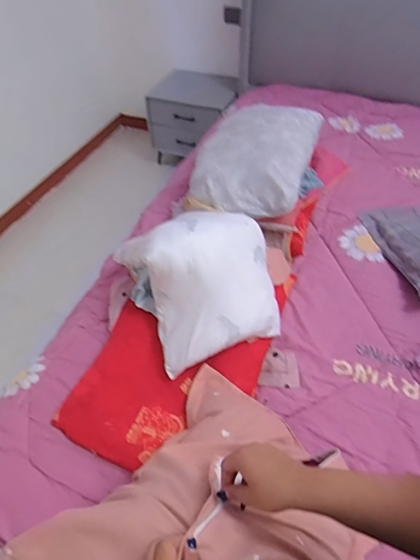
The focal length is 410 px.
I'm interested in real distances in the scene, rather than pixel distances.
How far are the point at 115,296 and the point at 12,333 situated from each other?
1096mm

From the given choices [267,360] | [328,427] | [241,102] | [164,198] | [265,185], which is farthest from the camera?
[241,102]

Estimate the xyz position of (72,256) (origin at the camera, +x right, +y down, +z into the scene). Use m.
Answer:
(-0.727, -0.123, 2.145)

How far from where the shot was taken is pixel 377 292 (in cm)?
114.9

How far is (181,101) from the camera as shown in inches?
81.91

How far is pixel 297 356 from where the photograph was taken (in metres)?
1.004

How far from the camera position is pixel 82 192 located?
218.9 cm

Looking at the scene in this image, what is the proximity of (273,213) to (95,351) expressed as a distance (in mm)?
603

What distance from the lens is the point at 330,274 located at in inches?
47.11

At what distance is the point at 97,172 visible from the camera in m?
2.262

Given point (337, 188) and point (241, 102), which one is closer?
point (337, 188)

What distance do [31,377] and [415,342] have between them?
97.9cm

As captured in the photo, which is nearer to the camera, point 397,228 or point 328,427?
point 328,427

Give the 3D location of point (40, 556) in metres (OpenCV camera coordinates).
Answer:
(-0.210, 0.342, 0.501)

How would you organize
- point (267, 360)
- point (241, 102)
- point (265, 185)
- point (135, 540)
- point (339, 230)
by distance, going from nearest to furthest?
point (135, 540) < point (267, 360) < point (265, 185) < point (339, 230) < point (241, 102)

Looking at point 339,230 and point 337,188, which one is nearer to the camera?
point 339,230

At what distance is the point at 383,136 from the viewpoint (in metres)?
1.663

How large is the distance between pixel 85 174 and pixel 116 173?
171 mm

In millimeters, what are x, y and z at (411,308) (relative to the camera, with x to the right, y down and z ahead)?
(550, 77, 1106)

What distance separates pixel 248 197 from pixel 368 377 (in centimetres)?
57.8

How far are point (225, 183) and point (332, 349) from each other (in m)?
0.558

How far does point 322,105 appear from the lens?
190.6 centimetres

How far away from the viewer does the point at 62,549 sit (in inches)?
19.26
